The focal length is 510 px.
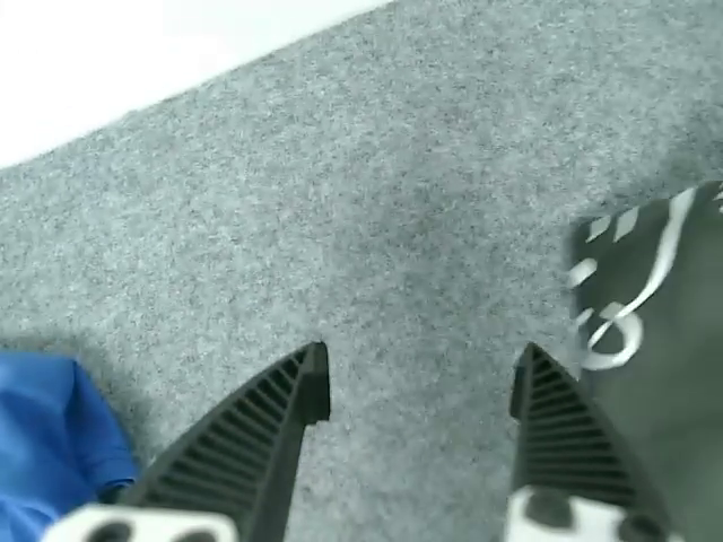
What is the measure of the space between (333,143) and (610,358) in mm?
183

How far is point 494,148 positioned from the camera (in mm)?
284

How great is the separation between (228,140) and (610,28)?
0.763ft

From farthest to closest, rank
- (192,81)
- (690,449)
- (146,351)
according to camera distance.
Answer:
(192,81), (146,351), (690,449)

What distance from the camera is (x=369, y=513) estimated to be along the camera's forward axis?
23.9cm

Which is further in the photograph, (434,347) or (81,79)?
(81,79)

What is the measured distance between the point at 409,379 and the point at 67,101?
0.821 feet

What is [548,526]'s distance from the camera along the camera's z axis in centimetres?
7.2

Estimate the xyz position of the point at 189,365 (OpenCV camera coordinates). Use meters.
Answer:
(-0.089, 0.049, 0.268)

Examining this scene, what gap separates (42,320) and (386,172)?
0.208 metres

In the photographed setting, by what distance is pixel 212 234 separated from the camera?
0.287 meters

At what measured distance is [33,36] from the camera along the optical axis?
0.833ft

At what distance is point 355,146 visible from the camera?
29.4cm

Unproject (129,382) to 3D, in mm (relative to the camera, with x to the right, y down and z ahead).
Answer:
(-121, 58, 268)

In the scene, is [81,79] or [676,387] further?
[81,79]

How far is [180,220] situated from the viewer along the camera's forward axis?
0.291m

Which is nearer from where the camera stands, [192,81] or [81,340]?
[81,340]

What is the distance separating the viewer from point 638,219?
24.6cm

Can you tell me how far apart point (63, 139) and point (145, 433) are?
0.611 ft

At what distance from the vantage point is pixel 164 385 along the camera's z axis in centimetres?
26.6

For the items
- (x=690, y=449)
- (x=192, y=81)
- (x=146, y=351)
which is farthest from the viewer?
(x=192, y=81)

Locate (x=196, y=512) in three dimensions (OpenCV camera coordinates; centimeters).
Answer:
(-2.5, 3.7, 7.8)

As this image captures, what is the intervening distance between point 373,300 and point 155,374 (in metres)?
0.120
